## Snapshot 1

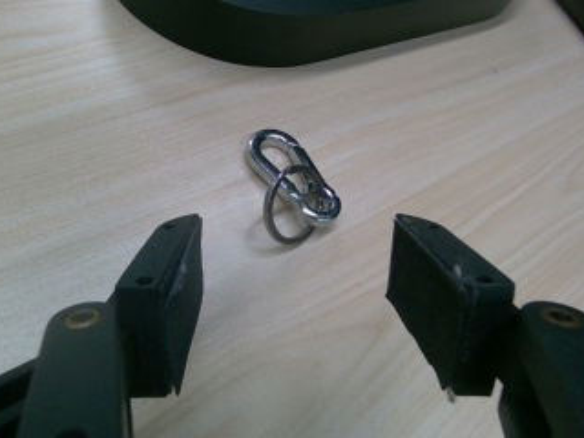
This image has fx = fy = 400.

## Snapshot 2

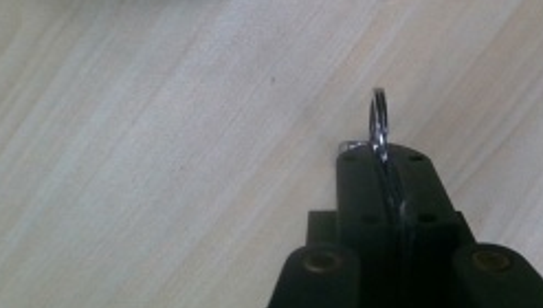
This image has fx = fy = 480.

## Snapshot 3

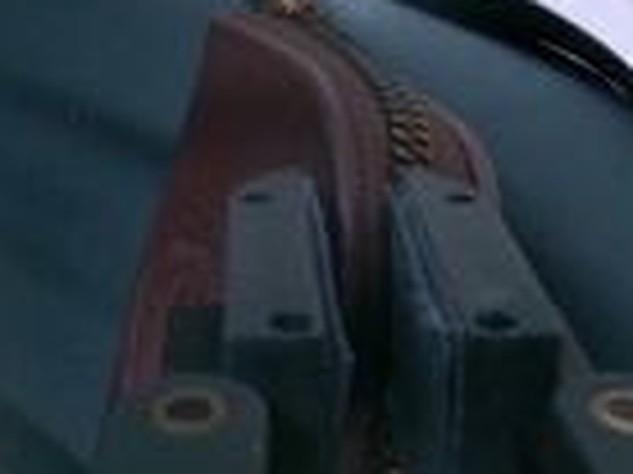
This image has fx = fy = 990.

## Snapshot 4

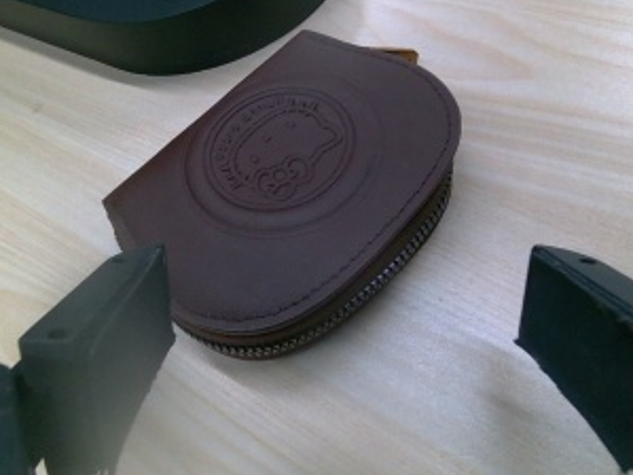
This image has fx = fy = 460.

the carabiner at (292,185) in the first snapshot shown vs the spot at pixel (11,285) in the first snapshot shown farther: the carabiner at (292,185) in the first snapshot shown
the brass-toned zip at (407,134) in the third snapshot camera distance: 0.13 m
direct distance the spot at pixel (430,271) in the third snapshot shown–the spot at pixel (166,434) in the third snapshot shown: 0.03 m
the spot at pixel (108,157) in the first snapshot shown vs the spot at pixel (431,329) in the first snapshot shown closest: the spot at pixel (431,329) in the first snapshot shown
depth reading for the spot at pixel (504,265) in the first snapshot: 0.18 m
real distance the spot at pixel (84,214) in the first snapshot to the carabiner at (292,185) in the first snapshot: 0.08 m
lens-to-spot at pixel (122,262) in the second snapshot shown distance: 0.18 m
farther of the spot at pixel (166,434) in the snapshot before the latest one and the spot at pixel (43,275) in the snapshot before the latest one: the spot at pixel (43,275) in the snapshot before the latest one
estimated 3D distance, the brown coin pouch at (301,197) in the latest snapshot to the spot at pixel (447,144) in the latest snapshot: 0.05 m
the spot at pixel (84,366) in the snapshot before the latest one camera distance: 0.24 m
